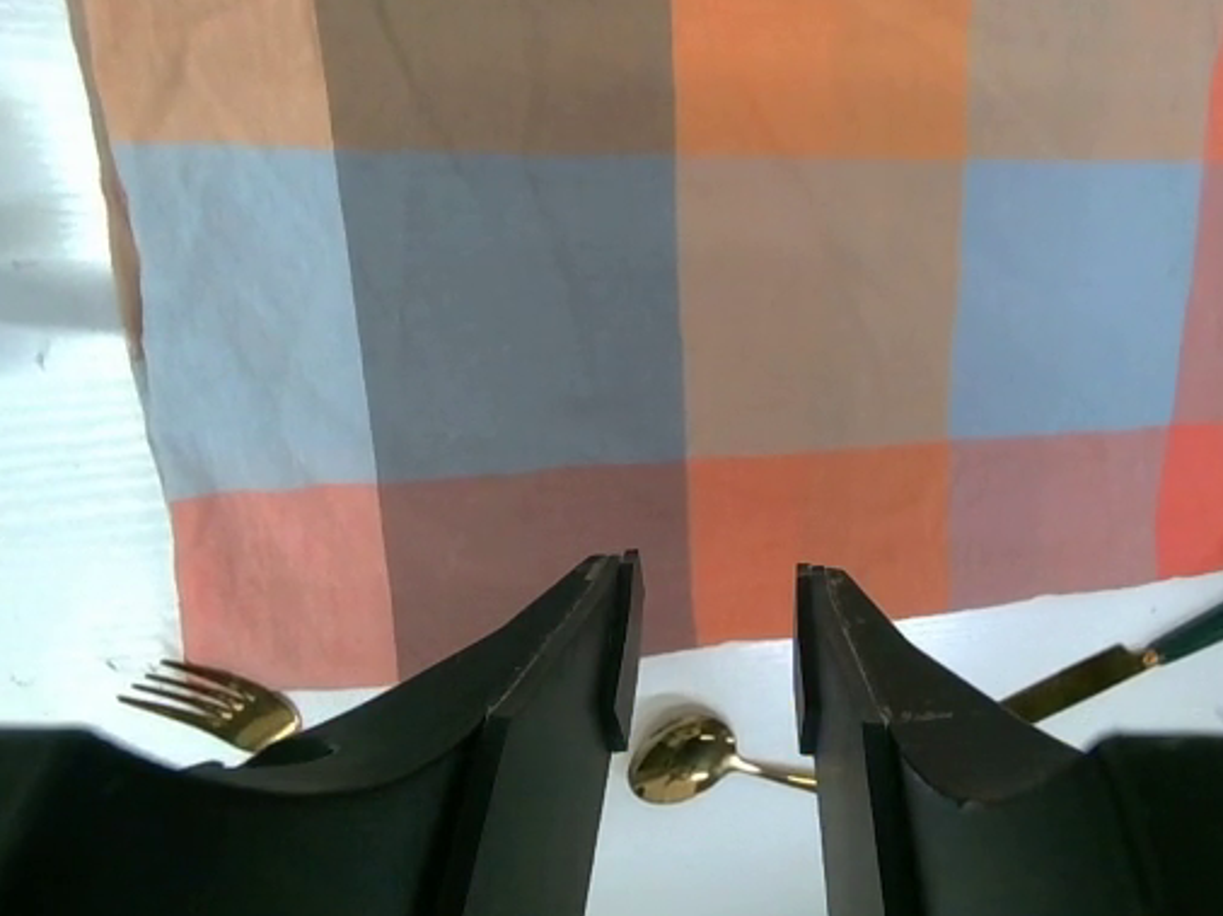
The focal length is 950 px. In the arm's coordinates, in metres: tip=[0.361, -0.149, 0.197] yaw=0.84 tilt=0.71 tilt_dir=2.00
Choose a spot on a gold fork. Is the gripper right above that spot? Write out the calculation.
Gold fork: pixel (209, 699)
Going straight down, the gripper lands at: (559, 402)
Gap right in the image: about -0.116 m
Gap up in the image: about -0.092 m
Image right, in the arm's axes = (cos(yaw), sin(yaw)) = (cos(0.84), sin(0.84)) = (0.667, 0.745)
Image up, in the arm's axes = (-sin(yaw), cos(yaw)) = (-0.745, 0.667)
Move = gap right * image right + gap up * image up = -0.116 * (0.667, 0.745) + (-0.092) * (-0.745, 0.667) = (-0.009, -0.148) m
Target = tip + move = (0.361, -0.149) + (-0.009, -0.148) = (0.352, -0.297) m
Length of the move = sqrt((-0.009)^2 + (-0.148)^2) = 0.148 m
Lined up (within 0.02 m)? 0.148 >= 0.02, so no
